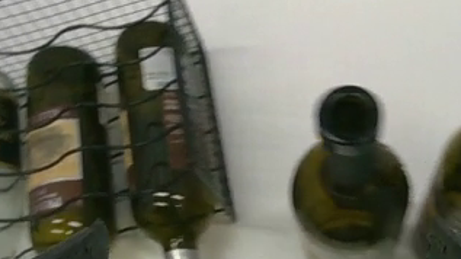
**Question:** In this image, which is closer: the wine bottle seen at (172, 200) or the wine rack?
**Answer:** wine bottle

**Question:** Distance between the wine bottle seen at (172, 200) and the wine rack seen at (80, 10) please
I need it in inches. Just the number.
**Answer:** 11.9

**Question:** Report the depth value at the brown label seen at (51, 141). I need it in inches. Just the number.
**Answer:** 19.6

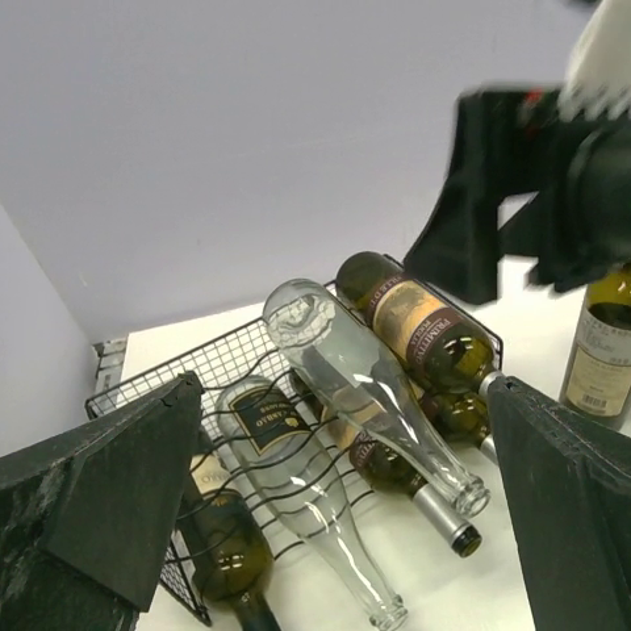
**Question:** In this image, which is closer: the wine bottle seen at (226, 544) or the wine rack?
**Answer:** wine bottle

**Question:** Distance between the brown label seen at (264, 410) and the wine bottle seen at (226, 544) please
I need it in inches. Just the number.
**Answer:** 5.5

**Question:** Report the depth value at the brown label seen at (264, 410). I need it in inches. Just the number.
**Answer:** 21.5

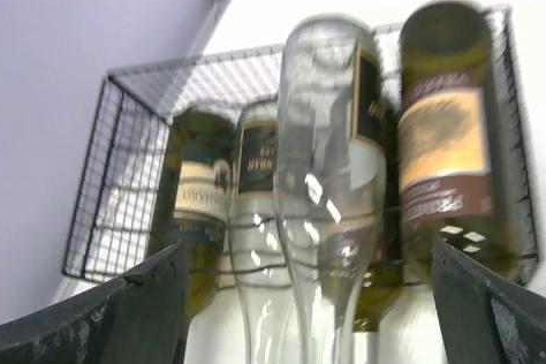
**Question:** In this image, which is closer: the bottle seen at (383, 287) or the brown label seen at (444, 148)?
**Answer:** brown label

**Question:** Distance between the bottle seen at (383, 287) and the wine rack seen at (121, 171) please
I need it in inches. Just the number.
**Answer:** 15.9

**Question:** Report the depth value at the wine rack. I need it in inches. Just the number.
**Answer:** 23.6

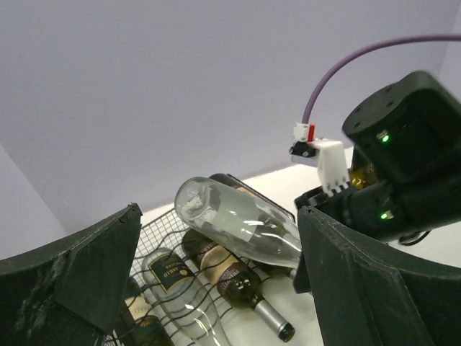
**Question:** In this image, which is closer: the brown label seen at (170, 270) or the wine bottle seen at (138, 327)?
**Answer:** wine bottle

**Question:** Distance between the brown label seen at (170, 270) and the wine bottle seen at (138, 327) please
I need it in inches. Just the number.
**Answer:** 4.2

